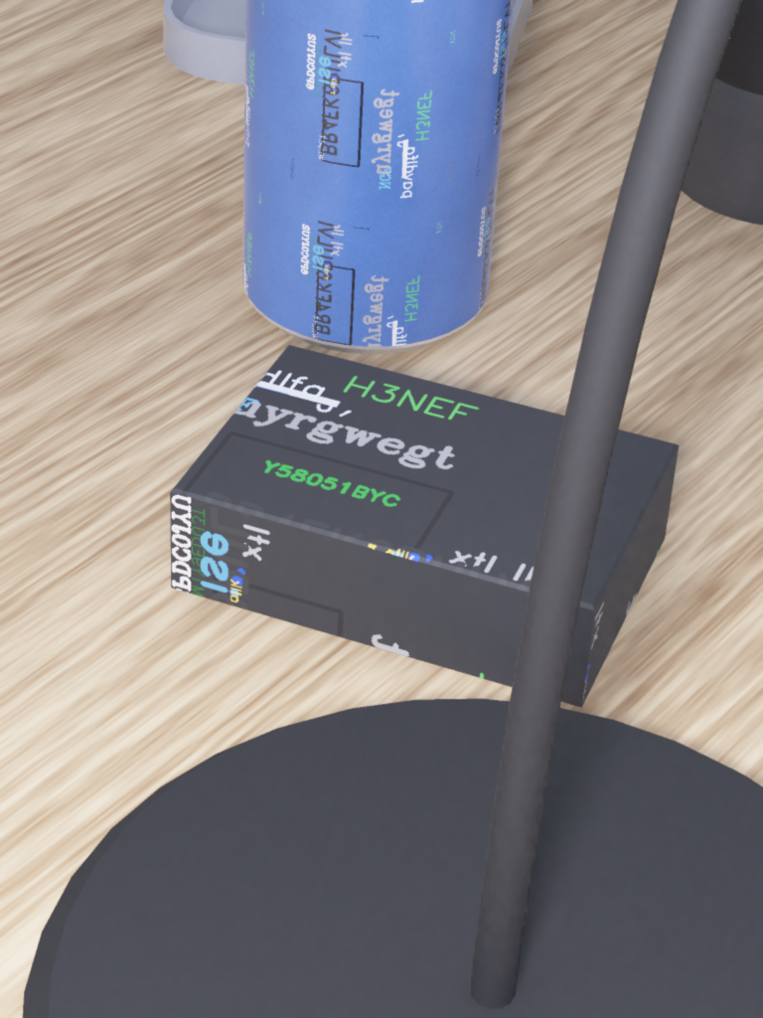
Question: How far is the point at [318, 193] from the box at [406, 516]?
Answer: Approx. 4.3in

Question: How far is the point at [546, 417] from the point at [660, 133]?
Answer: Approx. 8.8in

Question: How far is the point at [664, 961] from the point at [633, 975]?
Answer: Approx. 0.3in

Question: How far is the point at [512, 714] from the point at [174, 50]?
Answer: Approx. 16.1in

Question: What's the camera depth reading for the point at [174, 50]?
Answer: Approx. 28.5in

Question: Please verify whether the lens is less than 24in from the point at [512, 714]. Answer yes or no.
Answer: Yes

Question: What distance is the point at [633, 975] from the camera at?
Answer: Approx. 16.2in

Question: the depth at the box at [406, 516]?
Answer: Approx. 19.6in

